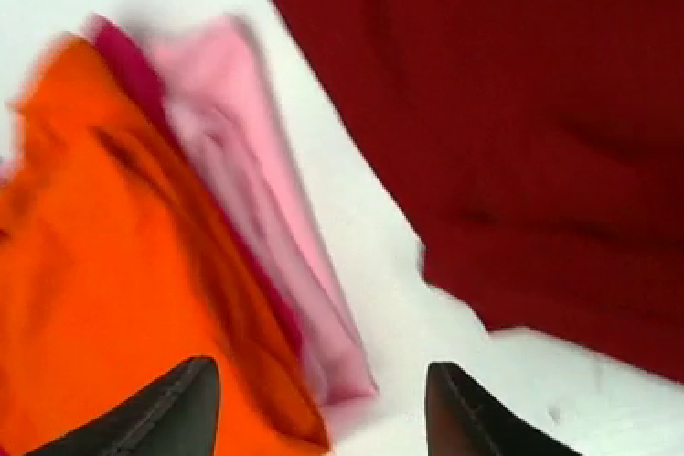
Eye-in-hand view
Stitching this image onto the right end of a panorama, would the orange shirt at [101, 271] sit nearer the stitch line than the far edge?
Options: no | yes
yes
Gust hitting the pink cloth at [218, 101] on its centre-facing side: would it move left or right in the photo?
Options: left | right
left
